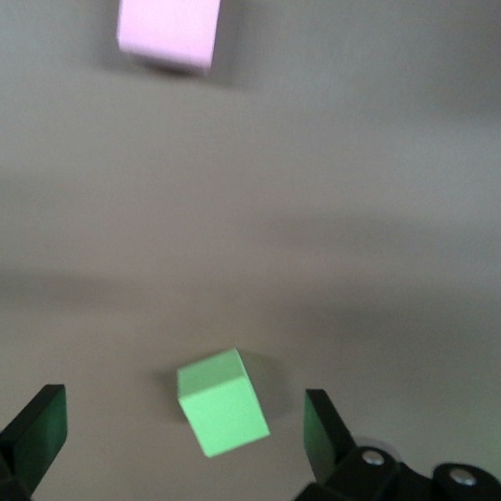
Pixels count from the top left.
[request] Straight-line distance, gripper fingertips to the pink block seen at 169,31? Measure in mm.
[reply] Something like 212 mm.
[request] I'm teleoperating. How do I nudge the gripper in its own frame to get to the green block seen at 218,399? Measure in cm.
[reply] It's 1.6 cm to the right, 7.3 cm down and 16.6 cm forward in the gripper's frame.
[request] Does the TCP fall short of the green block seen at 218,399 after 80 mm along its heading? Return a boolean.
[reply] True
